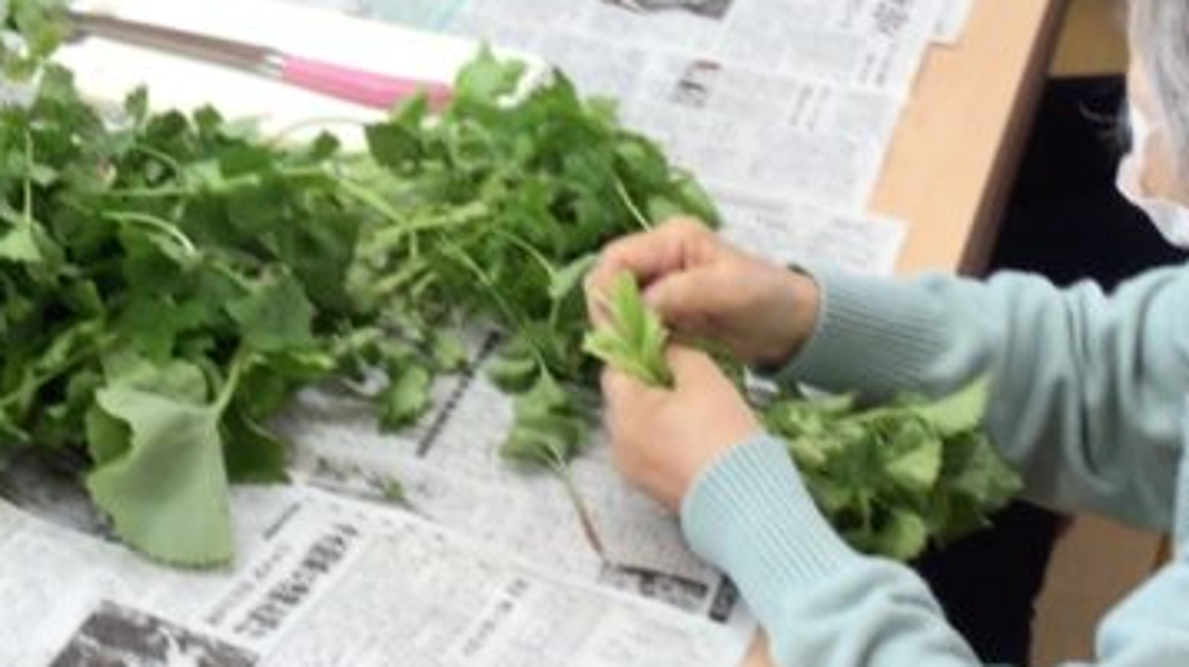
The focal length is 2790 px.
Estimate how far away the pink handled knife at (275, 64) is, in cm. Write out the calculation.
Opposite edges: (71, 30), (429, 97)
True size across the line of sight ≈ 25.9 cm
Size in the image = √((429 − 71)² + (97 − 30)²) = 364 px
Depth = focal length × true size ÷ size in the image = 2790 × 25.9 ÷ 364 = 198.5 cm
